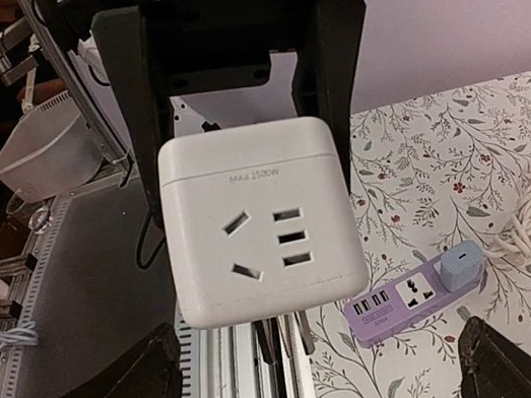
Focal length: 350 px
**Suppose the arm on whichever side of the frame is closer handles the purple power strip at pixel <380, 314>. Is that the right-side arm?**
yes

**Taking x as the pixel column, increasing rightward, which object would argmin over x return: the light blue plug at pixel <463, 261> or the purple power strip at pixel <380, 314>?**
the purple power strip

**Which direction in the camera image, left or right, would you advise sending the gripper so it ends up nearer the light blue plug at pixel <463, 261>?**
right

